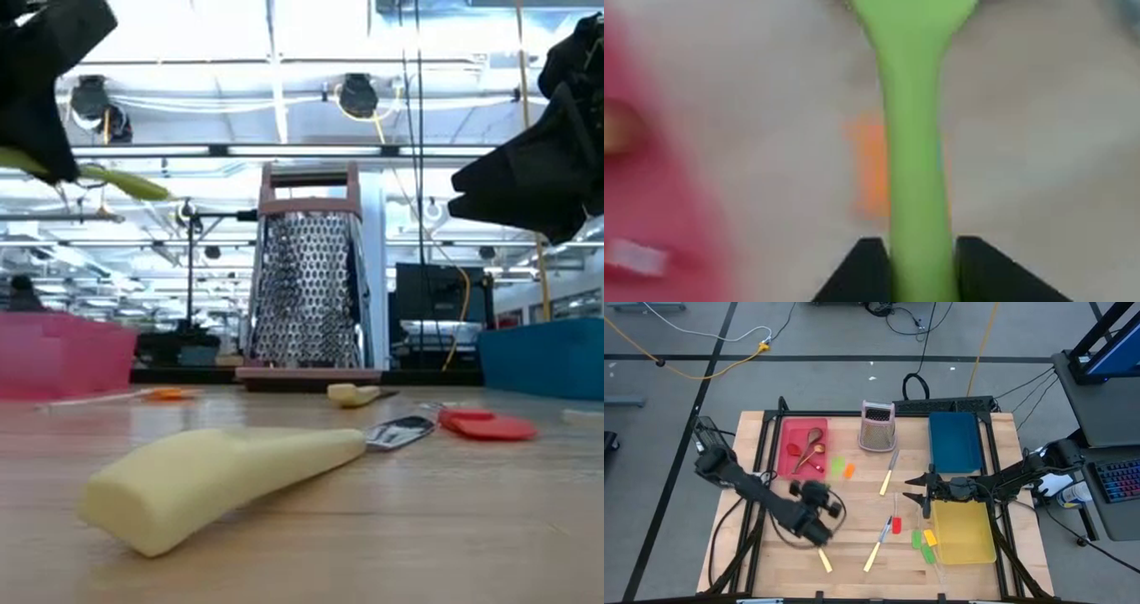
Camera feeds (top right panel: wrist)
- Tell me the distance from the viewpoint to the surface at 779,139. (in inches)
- about 13.1 in
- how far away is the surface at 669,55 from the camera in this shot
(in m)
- about 0.383 m
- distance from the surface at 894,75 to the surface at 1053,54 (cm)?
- about 24.2 cm
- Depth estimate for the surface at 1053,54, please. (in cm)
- about 34.4 cm
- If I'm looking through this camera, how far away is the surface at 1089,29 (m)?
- about 0.352 m
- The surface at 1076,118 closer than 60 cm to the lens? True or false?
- true
